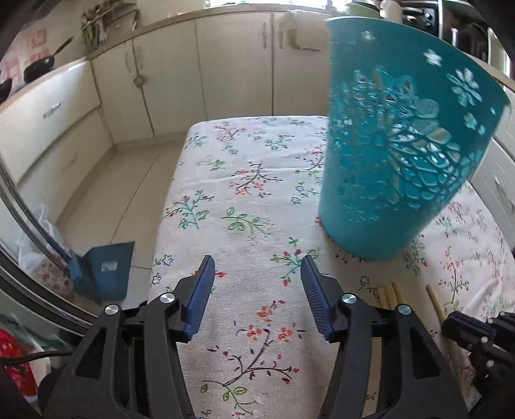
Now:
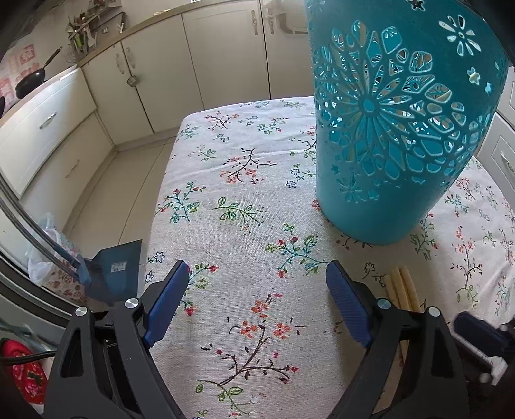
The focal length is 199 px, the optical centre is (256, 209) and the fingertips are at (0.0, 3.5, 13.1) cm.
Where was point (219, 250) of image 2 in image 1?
[227, 258]
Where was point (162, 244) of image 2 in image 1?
[170, 247]
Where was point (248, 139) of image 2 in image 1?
[256, 154]
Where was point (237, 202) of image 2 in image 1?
[245, 213]
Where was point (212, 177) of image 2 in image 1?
[221, 188]
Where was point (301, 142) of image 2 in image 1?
[306, 160]
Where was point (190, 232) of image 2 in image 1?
[199, 239]
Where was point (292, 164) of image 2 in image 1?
[297, 182]
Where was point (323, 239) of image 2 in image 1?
[324, 253]
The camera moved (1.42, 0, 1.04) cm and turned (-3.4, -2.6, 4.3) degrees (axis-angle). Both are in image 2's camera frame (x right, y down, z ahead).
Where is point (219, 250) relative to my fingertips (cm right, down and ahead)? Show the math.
Same point in image 1: (227, 258)
Lens distortion: small
With the camera's turn undone = (227, 258) rotated by (3.4, 2.6, -4.3) degrees = (240, 247)
Shift in x = 240 − 219 = 21 px
Pixels from centre = 240 − 256 = -16 px
Depth = (focal length × move right − pixels from centre × move ahead) ÷ shift = (199 × 1.42 − (-16) × 1.04) ÷ 21 = (282.58 − (-16.64)) ÷ 21 = 299.22 ÷ 21 = 14.2 cm
Right of the camera ≈ -2.8 cm
Down from the camera ≈ 3.1 cm
Offset = (right, down, depth) − fingertips = (-2.8, 3.1, 14.2) − (0.0, 3.5, 13.1) = (-2.8, -0.4, 1.1) cm
Between the fingers? maybe
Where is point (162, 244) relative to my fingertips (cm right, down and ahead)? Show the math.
Same point in image 1: (170, 247)
Lens distortion: too large to triangulate
Depth by eye ≈ 14.6 cm
Right of the camera ≈ -7.6 cm
Down from the camera ≈ 2.8 cm
Offset = (right, down, depth) − fingertips = (-7.6, 2.8, 14.6) − (0.0, 3.5, 13.1) = (-7.6, -0.7, 1.5) cm
Between the fingers? no
